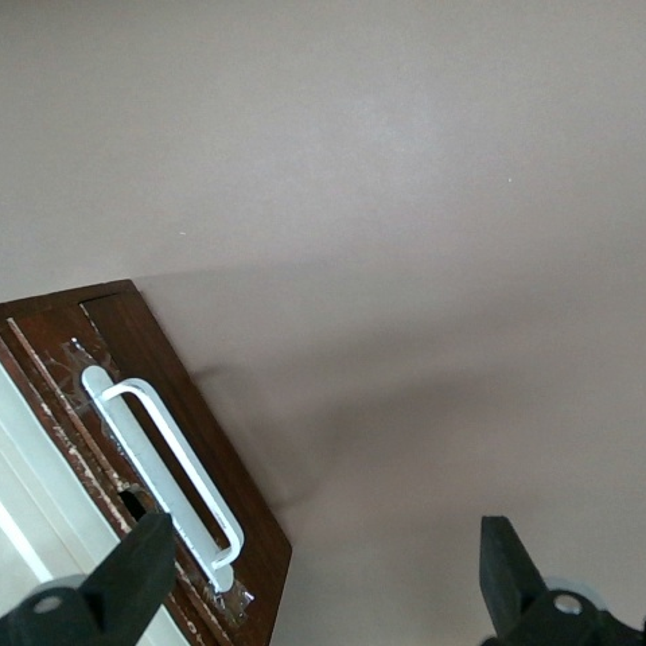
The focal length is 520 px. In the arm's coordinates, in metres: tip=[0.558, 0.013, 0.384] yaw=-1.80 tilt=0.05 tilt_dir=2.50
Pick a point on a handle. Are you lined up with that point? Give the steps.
Handle: pixel (164, 464)
Going straight down, the gripper lands at: (356, 300)
Gap right in the picture ≈ -0.158 m
Gap up in the picture ≈ -0.115 m
Picture right, in the arm's axes = (cos(yaw), sin(yaw)) = (cos(-1.80), sin(-1.80)) = (-0.227, -0.974)
Picture up, in the arm's axes = (-sin(yaw), cos(yaw)) = (0.974, -0.227)
Move = gap right × picture right + gap up × picture up = -0.158 × (-0.227, -0.974) + (-0.115) × (0.974, -0.227) = (-0.076, 0.180) m
Goal = tip + move = (0.558, 0.013) + (-0.076, 0.180) = (0.482, 0.193) m
Length of the move = √((-0.076)² + 0.180²) = 0.195 m
Lined up (within 0.02 m)? 0.195 ≥ 0.02, so no
